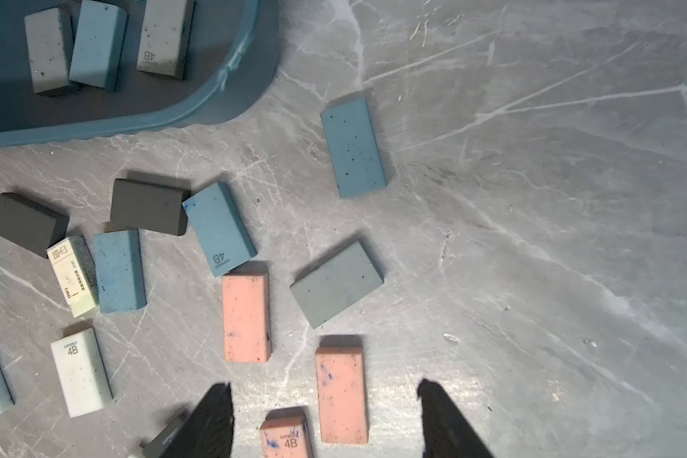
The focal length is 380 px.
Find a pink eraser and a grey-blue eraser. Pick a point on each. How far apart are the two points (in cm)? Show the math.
Pink eraser: pixel (284, 431), depth ≈ 20.1 cm
Grey-blue eraser: pixel (347, 121), depth ≈ 19.5 cm
Difference across the image ≈ 15.8 cm
Depth difference = 20.1 − 19.5 = 0.6 cm
Distance = √(difference across the image² + depth difference²) = √(15.8² + 0.6²) = 15.8 cm
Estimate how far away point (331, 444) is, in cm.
20.6
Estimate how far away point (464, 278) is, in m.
0.193
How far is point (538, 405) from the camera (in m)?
0.187
